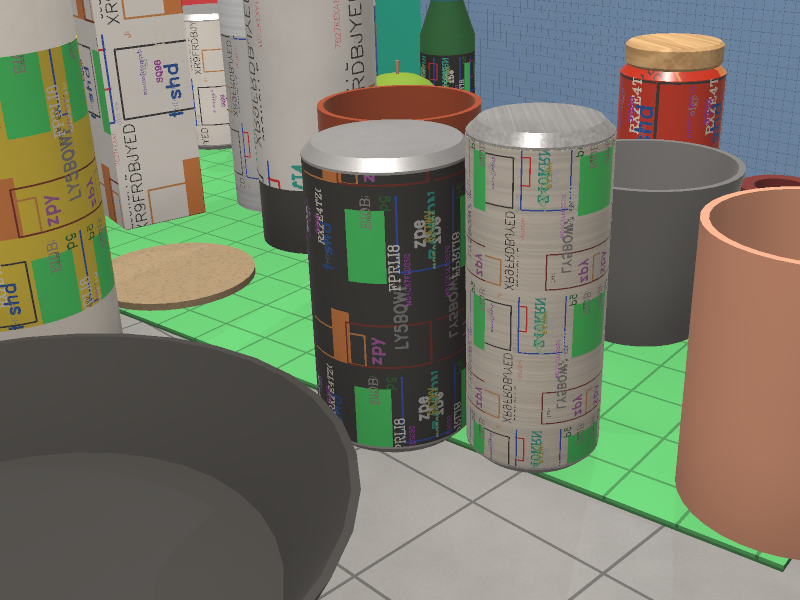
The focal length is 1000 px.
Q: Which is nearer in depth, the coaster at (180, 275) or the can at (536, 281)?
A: the can
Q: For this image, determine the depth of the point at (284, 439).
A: approx. 14.5 inches
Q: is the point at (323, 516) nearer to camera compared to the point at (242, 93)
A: yep
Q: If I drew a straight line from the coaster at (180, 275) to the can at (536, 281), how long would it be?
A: approx. 11.1 inches
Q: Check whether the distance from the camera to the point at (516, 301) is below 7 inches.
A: nope
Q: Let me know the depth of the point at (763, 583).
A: approx. 13.0 inches
